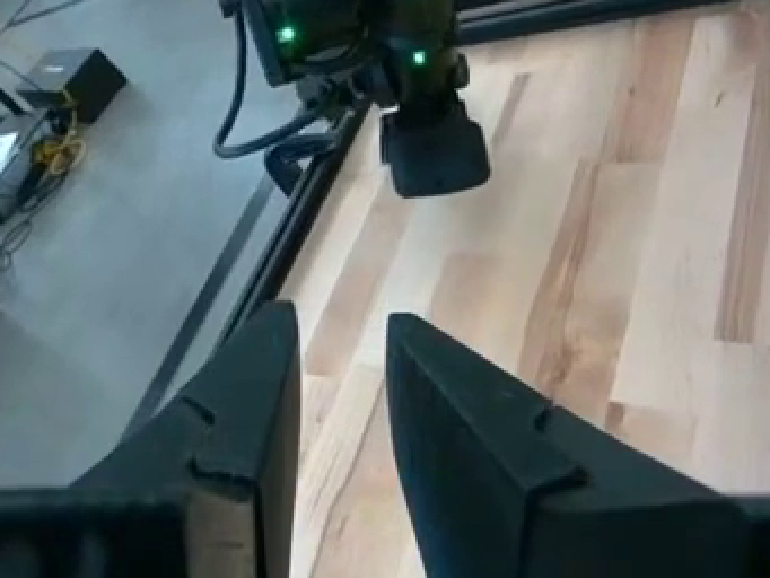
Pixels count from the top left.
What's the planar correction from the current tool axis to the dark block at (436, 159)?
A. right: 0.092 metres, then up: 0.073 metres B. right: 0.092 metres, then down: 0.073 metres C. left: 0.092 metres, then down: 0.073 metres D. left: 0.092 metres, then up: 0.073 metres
B
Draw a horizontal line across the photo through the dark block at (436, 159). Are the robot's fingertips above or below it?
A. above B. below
B
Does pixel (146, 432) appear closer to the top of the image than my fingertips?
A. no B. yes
A
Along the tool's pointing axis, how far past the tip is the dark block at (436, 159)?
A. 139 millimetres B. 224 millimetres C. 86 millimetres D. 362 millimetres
D
